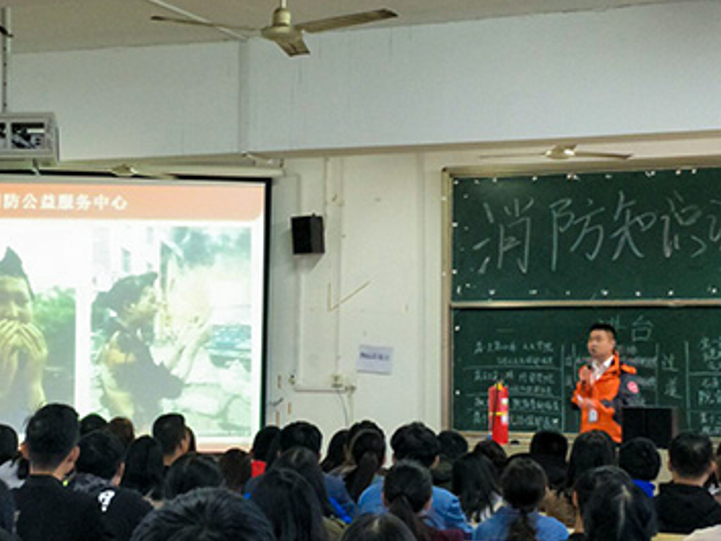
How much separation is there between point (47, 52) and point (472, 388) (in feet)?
12.7

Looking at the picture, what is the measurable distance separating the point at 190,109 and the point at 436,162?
253 cm

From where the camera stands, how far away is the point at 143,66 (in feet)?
27.0

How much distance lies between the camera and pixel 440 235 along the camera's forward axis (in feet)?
32.8

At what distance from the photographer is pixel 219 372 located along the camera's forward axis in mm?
10423

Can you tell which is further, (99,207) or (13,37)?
(99,207)

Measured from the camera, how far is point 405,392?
33.1ft

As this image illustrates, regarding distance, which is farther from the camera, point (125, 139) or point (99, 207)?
point (99, 207)

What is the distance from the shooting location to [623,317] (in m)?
9.32

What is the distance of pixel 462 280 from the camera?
989 cm

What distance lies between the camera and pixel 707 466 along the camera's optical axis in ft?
16.6

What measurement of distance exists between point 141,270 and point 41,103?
2.25 m

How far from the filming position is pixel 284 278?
34.6 ft

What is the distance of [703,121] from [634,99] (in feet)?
1.25

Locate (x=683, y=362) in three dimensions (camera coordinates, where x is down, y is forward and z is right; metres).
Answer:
(0.63, 9.12, 2.20)

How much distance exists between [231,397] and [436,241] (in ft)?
6.60

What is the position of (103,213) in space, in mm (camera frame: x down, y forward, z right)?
(-442, 10277, -1990)

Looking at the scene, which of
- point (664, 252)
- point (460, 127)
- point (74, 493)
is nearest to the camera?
point (74, 493)

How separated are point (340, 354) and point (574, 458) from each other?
4.83 m

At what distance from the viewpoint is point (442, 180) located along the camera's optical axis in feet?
32.7

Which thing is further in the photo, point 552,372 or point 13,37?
point 552,372

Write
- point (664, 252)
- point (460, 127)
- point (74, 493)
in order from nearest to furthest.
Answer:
point (74, 493) → point (460, 127) → point (664, 252)

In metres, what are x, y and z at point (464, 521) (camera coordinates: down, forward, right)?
(0.94, 5.01, 0.39)
